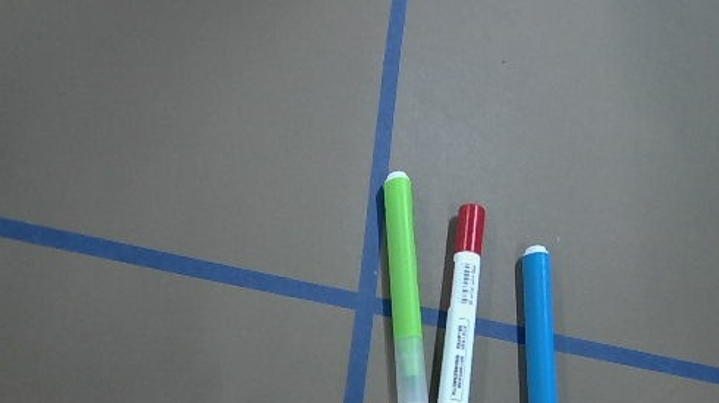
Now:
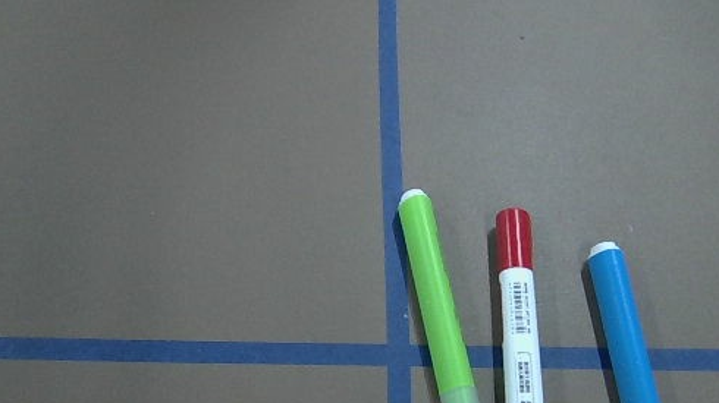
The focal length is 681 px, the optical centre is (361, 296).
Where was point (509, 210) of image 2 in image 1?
[471, 205]
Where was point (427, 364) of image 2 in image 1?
[387, 314]
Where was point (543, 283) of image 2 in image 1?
[486, 267]
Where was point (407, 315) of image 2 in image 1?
[376, 273]
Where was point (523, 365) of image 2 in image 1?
[462, 328]
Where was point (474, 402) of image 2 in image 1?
[420, 349]
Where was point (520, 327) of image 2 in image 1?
[464, 299]
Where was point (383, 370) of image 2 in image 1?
[352, 312]
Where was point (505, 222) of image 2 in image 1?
[466, 213]
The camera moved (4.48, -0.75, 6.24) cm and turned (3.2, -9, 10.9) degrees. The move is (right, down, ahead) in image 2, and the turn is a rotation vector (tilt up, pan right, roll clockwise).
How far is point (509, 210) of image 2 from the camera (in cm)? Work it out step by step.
Match in image 1: (471, 205)
Lens distortion: small
With the camera's turn undone = (471, 205) rotated by (-3.2, 9, -10.9) degrees = (566, 211)
Parallax in x = 566 - 509 = 57 px
Pixels from centre = 566 - 361 = 205 px
Depth = (focal length × move right - pixels from centre × move ahead) / parallax = (681 × 4.48 - 205 × 6.24) / 57 = (3050.88 - 1279.2) / 57 = 1771.68 / 57 = 31.1 cm
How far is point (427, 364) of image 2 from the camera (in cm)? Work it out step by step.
Match in image 1: (387, 314)
Lens distortion: small
With the camera's turn undone = (387, 314) rotated by (-3.2, 9, -10.9) degrees = (502, 337)
Parallax in x = 502 - 427 = 75 px
Pixels from centre = 502 - 361 = 141 px
Depth = (focal length × move right - pixels from centre × move ahead) / parallax = (681 × 4.48 - 141 × 6.24) / 75 = (3050.88 - 879.84) / 75 = 2171.04 / 75 = 28.9 cm
